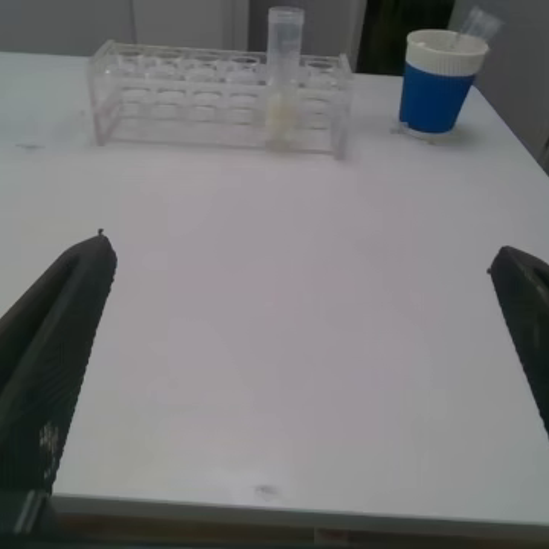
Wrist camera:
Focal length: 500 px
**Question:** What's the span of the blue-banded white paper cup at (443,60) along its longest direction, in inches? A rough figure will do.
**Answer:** Maybe 4 inches.

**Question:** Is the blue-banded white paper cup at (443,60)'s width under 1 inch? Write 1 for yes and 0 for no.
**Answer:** 0

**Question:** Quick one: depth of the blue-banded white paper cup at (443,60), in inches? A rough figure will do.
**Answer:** 18 inches or so.

